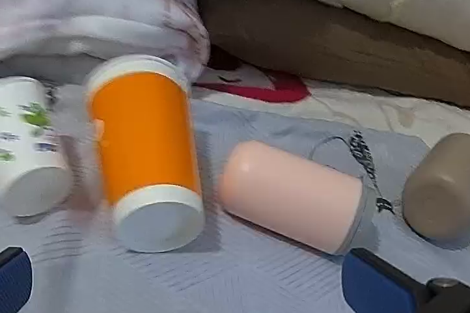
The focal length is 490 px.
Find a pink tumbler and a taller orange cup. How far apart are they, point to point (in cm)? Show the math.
Pink tumbler: pixel (300, 199), depth: about 34.5 cm
Taller orange cup: pixel (137, 96), depth: about 35.6 cm
Difference in the image plane: about 14.1 cm
Depth difference = 35.6 - 34.5 = 1.1 cm
Straight-line distance = sqrt(difference in the image plane^2 + depth difference^2) = sqrt(14.1^2 + 1.1^2) = 14.1 cm
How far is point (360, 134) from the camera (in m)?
0.509
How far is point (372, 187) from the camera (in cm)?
45.2
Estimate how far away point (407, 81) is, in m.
0.629
